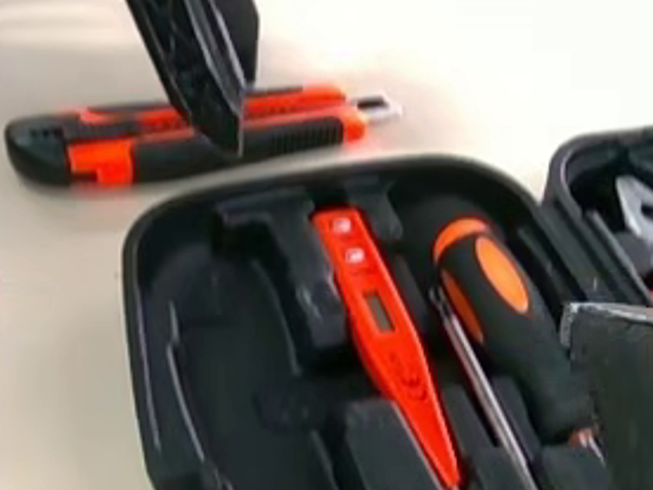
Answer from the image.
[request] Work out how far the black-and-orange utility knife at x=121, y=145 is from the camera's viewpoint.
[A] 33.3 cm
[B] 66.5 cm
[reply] [A]
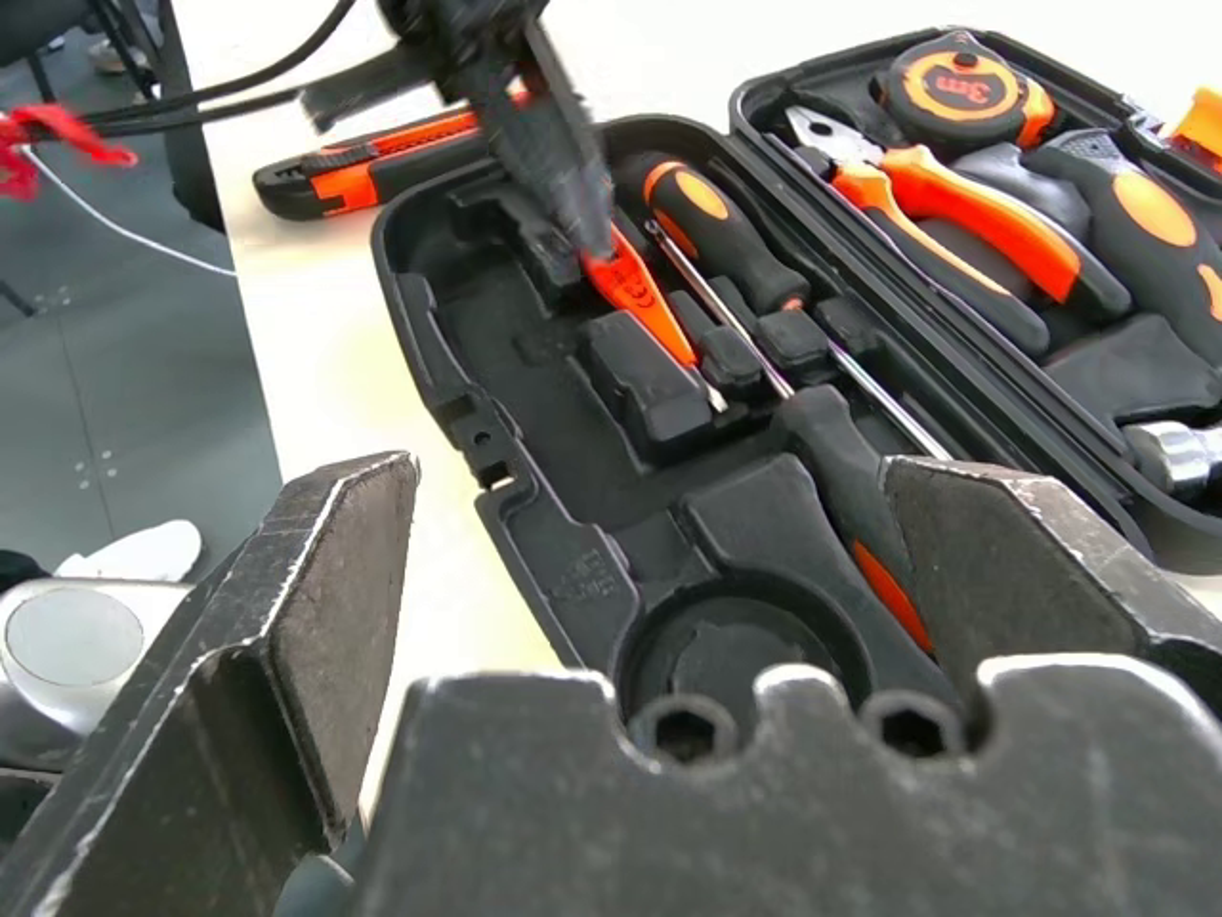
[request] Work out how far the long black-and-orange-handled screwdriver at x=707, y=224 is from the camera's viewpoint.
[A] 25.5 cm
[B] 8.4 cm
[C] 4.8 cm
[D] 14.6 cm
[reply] [A]
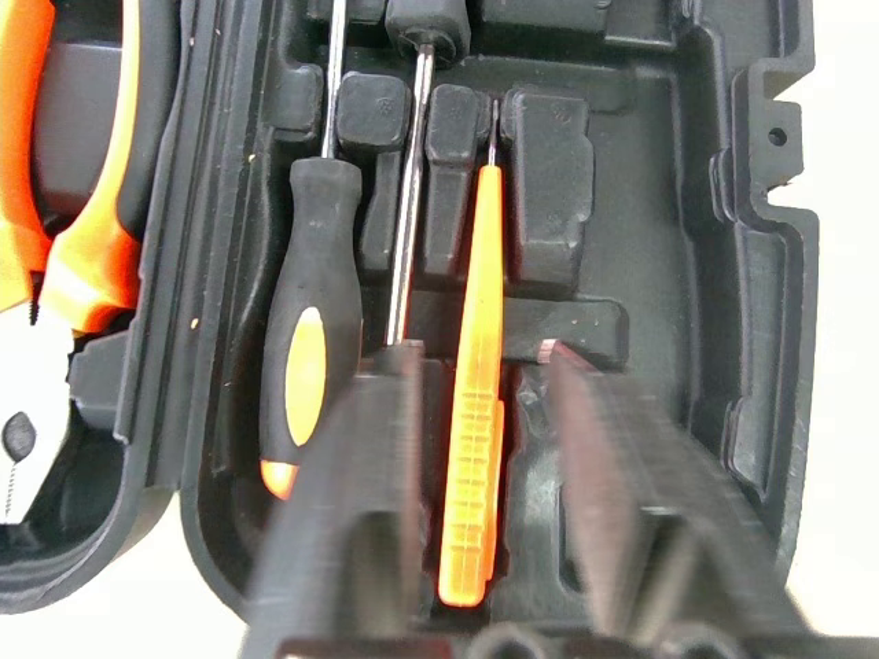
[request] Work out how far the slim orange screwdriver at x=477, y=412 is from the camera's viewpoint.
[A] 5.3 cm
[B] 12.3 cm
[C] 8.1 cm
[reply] [B]
